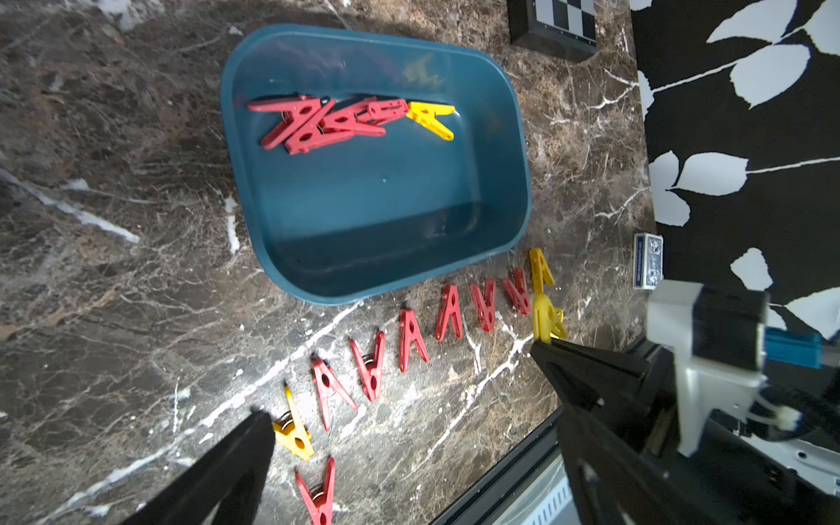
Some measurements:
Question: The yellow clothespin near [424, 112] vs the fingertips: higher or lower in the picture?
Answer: higher

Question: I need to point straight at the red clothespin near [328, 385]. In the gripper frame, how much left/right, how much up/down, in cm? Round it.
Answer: left 7 centimeters, down 11 centimeters

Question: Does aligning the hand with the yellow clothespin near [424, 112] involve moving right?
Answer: yes

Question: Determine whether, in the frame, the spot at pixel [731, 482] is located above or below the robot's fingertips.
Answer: below

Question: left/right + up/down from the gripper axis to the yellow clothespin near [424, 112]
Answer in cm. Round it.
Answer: right 1 centimeter; up 7 centimeters

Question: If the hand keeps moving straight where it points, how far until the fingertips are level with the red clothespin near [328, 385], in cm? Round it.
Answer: 11 centimeters

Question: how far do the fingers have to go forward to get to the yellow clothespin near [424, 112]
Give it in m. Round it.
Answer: 0.26 meters

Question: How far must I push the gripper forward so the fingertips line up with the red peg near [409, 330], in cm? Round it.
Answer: 16 centimeters

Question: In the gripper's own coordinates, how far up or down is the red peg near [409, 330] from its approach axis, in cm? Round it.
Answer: down 10 centimeters

